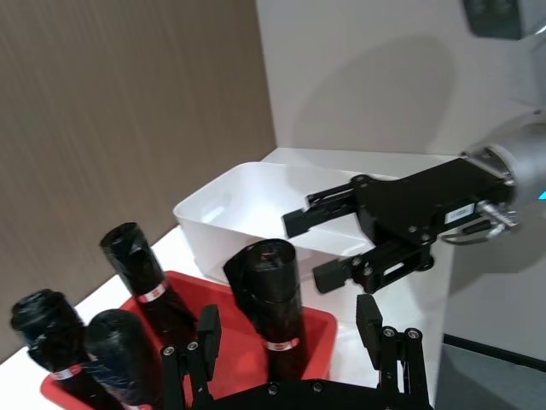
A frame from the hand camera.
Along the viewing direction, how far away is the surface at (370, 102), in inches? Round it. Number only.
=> 32
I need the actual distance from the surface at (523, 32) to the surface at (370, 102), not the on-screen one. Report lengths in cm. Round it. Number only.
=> 65
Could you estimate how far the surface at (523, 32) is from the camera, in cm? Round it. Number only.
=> 18
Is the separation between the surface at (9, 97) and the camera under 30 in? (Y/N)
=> Y.
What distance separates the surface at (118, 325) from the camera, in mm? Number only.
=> 239
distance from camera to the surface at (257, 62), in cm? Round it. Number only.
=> 85
